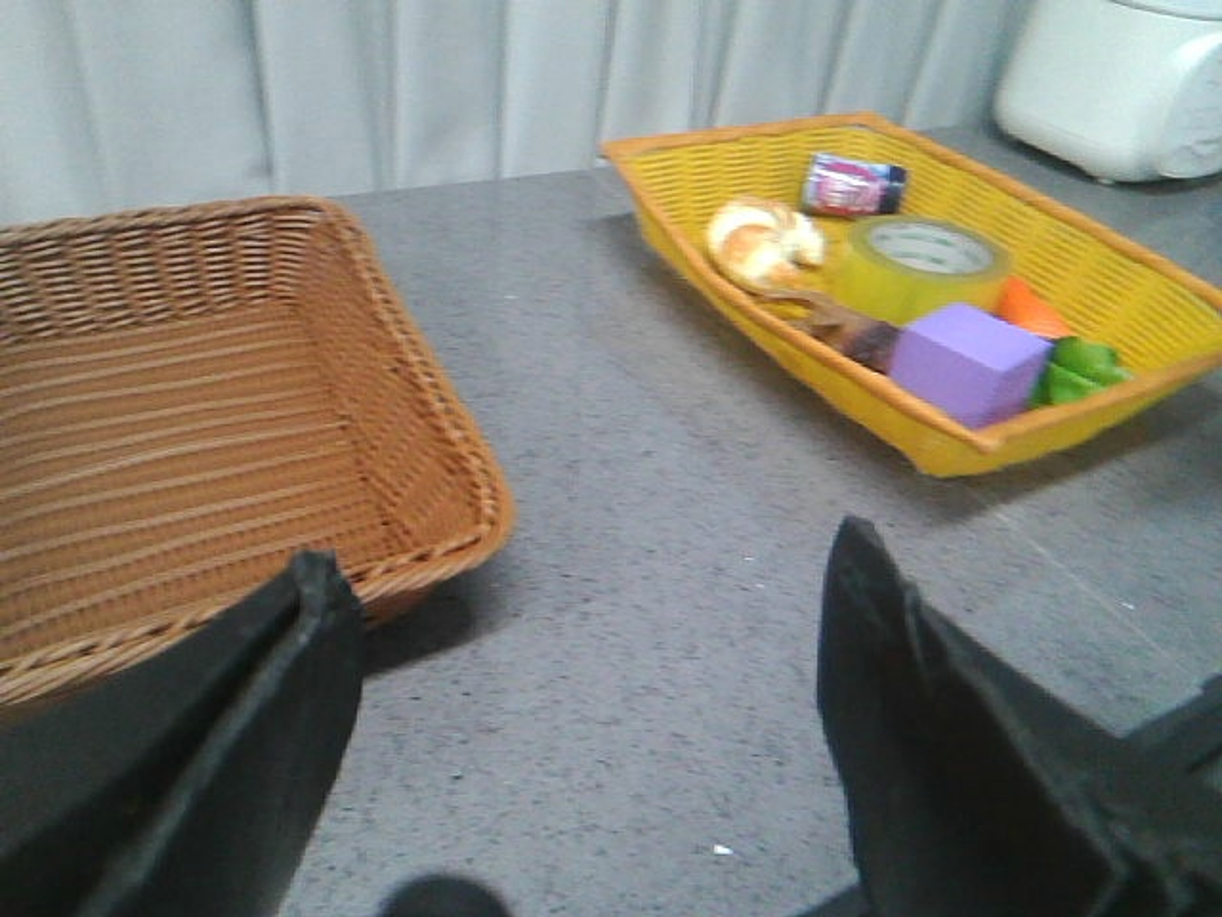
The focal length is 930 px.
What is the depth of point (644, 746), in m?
0.38
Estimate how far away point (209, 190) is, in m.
0.71
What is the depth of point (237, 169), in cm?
71.2
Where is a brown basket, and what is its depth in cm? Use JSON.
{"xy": [226, 400], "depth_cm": 51.3}
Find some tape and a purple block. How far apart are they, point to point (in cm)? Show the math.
Tape: pixel (905, 266), depth ~ 61.0 cm
Purple block: pixel (961, 358), depth ~ 49.7 cm
Difference in the image plane ~ 6.7 cm
Depth difference = 61.0 - 49.7 = 11.3 cm
Total distance = sqrt(difference in the image plane**2 + depth difference**2) = sqrt(6.7**2 + 11.3**2) = 13.1 cm
